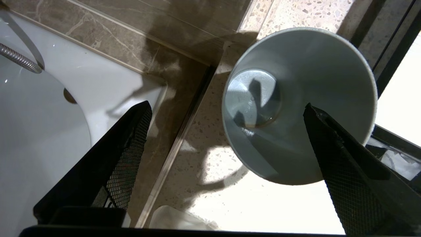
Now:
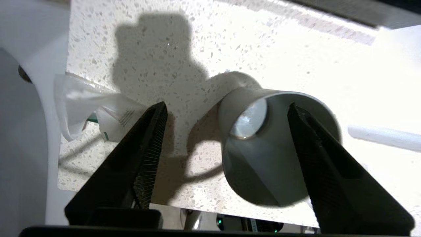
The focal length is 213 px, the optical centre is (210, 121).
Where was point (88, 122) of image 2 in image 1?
out of view
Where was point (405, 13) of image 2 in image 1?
out of view
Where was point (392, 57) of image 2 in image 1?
out of view
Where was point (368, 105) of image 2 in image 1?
out of view
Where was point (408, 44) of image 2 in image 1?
out of view
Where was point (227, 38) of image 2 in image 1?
[315, 196]
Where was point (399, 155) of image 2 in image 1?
out of view
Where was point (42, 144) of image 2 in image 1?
[65, 161]
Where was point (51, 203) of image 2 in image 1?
out of view
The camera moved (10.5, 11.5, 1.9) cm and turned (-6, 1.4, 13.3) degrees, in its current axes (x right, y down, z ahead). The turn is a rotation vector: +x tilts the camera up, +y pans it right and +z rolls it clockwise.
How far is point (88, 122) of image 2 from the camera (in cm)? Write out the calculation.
In image 1: out of view, so can't triangulate
Depth by eye ≈ 22.7 cm
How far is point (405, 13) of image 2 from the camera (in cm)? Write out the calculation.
In image 1: out of view, so can't triangulate
Depth by eye ≈ 18.3 cm
